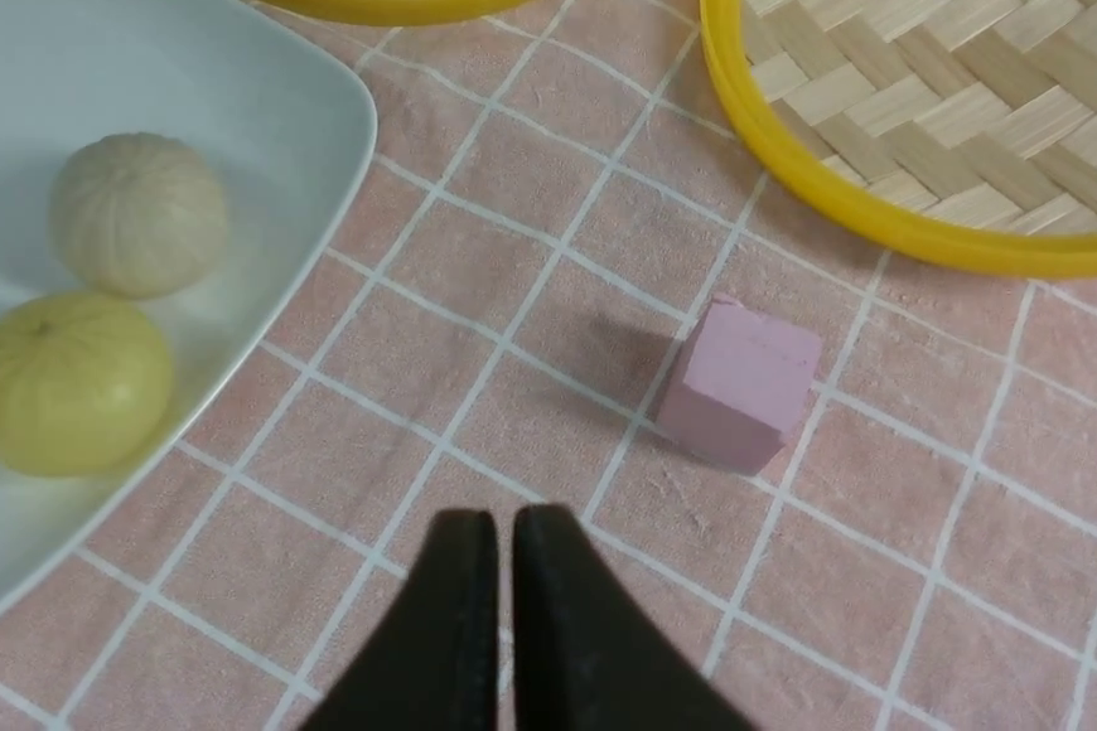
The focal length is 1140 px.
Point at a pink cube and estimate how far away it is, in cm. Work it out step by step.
Position in the image: (745, 367)
Edges: (710, 461), (770, 318)
Apparent size = sqrt((770 - 710)**2 + (461 - 318)**2) = 155 px
Physical size ~ 4.7 cm
Distance from the camera = focal length * physical size / apparent size = 1140 * 4.7 / 155 = 34.6 cm
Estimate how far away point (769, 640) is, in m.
0.32
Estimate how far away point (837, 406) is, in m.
0.36
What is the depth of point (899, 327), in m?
0.38
